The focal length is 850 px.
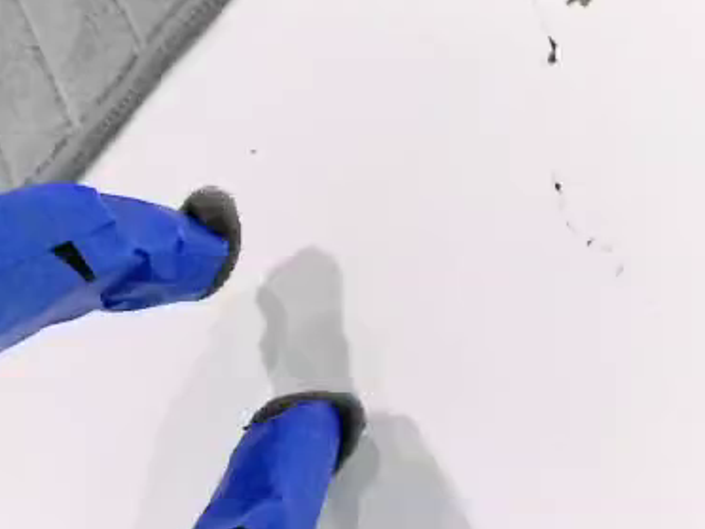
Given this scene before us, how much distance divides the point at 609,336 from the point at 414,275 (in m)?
0.040

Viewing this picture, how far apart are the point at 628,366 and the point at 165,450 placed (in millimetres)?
111

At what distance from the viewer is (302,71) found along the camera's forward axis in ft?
0.598

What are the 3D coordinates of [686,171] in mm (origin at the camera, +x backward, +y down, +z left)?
(-133, -15, -52)

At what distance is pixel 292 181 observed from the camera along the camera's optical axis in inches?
7.16

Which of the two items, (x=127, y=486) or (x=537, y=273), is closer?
(x=537, y=273)

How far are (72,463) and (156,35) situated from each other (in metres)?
0.107

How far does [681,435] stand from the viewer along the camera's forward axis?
0.429 feet

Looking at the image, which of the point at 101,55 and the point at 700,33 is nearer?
the point at 700,33

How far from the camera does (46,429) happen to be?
22.5cm

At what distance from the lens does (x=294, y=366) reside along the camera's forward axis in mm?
178

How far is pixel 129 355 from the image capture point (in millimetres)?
208

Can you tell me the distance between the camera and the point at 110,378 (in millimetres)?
212

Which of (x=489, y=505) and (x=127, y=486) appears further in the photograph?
(x=127, y=486)

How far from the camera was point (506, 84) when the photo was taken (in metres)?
0.153

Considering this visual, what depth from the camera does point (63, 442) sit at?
0.724 ft

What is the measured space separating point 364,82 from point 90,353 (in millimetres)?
99

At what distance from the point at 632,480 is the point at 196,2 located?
0.140m

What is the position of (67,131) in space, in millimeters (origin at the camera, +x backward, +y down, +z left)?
(-227, -34, 73)

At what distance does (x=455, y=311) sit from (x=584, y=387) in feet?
0.091

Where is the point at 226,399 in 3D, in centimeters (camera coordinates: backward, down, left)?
(-18.9, 3.0, 2.8)
